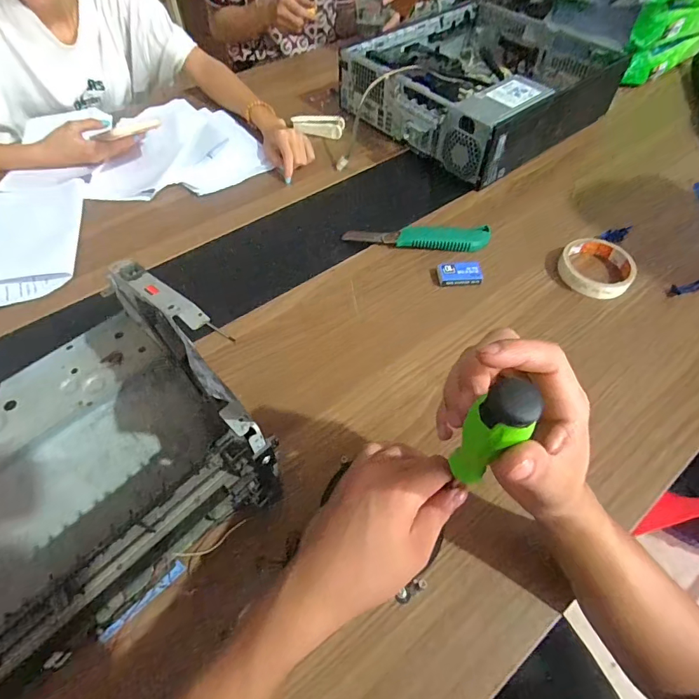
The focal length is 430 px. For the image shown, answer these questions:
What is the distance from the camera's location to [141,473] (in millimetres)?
360

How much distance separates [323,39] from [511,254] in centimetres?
89.4

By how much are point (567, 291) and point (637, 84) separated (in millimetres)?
587

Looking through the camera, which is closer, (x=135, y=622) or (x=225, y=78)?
(x=135, y=622)

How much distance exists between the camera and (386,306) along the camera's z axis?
53.5 centimetres

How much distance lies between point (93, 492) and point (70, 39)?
0.804 m

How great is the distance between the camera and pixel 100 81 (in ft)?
2.651

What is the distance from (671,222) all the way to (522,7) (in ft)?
2.083

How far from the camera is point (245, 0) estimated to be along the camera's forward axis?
100.4 cm

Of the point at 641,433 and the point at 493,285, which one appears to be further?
the point at 493,285

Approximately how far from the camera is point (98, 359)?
38.0 cm

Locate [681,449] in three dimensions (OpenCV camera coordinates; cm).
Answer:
(34.3, 10.3, 44.7)

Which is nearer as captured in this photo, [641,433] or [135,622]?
[135,622]

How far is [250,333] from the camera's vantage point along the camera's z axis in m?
0.508

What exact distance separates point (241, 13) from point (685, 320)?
44.13 inches

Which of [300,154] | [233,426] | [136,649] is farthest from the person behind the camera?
[300,154]

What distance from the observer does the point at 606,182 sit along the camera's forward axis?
2.202ft

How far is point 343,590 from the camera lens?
26.0 centimetres

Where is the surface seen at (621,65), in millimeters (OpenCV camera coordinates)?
(465, -485, 739)

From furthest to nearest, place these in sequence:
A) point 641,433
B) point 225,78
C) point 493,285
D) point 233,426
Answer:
1. point 225,78
2. point 493,285
3. point 641,433
4. point 233,426

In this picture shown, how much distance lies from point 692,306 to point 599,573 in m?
0.387

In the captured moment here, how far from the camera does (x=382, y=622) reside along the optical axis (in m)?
0.346

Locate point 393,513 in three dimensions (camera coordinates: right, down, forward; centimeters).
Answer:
(2.8, 10.4, 27.3)
